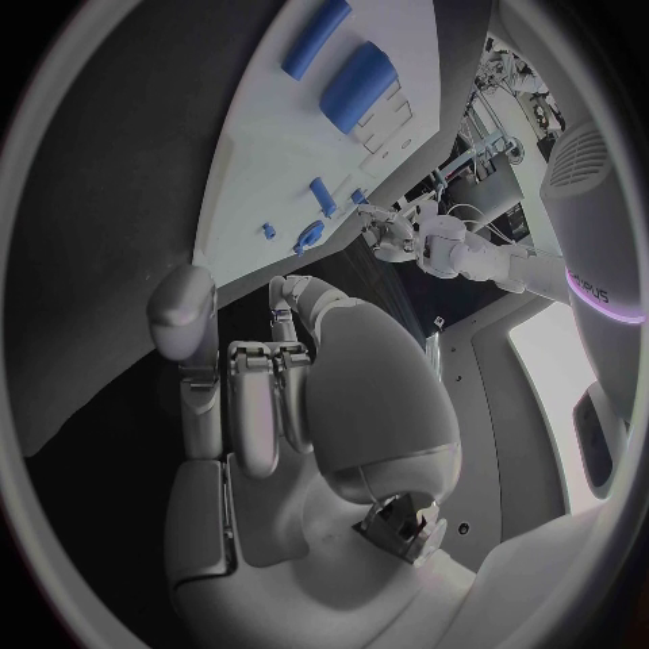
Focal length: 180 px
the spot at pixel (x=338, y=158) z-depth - 18.2 cm
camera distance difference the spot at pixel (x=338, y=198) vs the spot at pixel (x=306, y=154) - 14.7 cm
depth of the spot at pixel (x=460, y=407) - 171.5 cm
